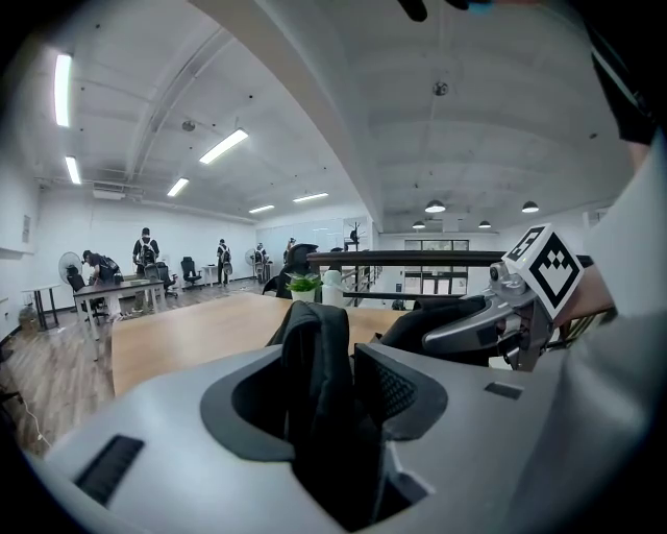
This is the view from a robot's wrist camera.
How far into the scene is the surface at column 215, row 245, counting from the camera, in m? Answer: about 4.92 meters
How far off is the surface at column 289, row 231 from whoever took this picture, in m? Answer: about 5.92 meters
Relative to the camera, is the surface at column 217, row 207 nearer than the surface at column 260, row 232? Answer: yes
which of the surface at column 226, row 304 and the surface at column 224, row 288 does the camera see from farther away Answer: the surface at column 224, row 288
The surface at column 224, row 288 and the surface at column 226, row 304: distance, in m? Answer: about 4.92 meters
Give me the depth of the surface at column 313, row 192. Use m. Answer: about 5.60 meters
